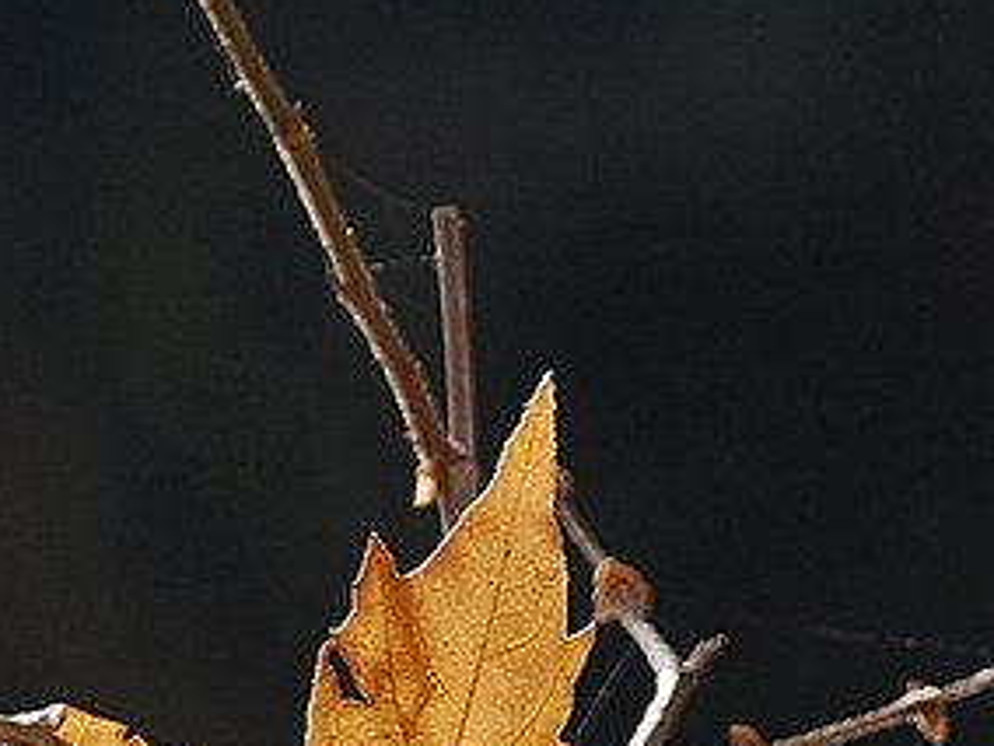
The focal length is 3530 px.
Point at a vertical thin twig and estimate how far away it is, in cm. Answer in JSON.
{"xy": [456, 351], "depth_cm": 51.1}
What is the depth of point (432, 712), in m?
0.397
